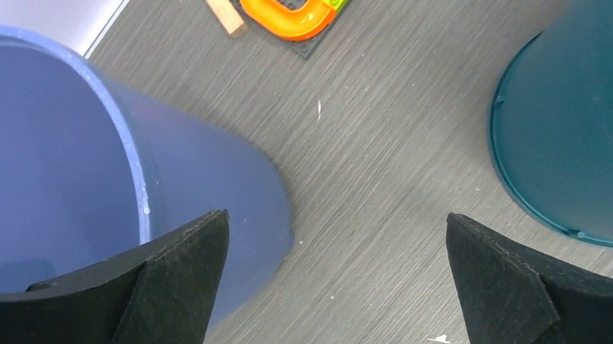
Estimate the straight-line distance from the gripper tips to the blue bucket at 66,153. Give it in centimeters. Just the number.
32.6

